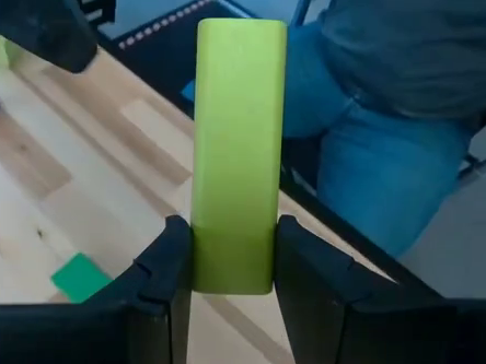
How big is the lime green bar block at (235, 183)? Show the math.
Real size ≈ 7.4 cm
Opposite edges: (230, 293), (243, 18)
Size in the image = √((243 − 230)² + (293 − 18)²) = 275 px
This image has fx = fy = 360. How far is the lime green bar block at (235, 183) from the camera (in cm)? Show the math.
Distance from the camera = focal length × real size / size in the image = 360 × 7.4 / 275 = 9.7 cm
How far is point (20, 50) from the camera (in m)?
0.403
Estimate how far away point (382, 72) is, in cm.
72.3
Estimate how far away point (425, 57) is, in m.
0.664
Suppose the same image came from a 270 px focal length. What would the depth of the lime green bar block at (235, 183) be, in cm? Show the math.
Distance from the camera = focal length × real size / size in the image = 270 × 7.4 / 275 = 7.3 cm
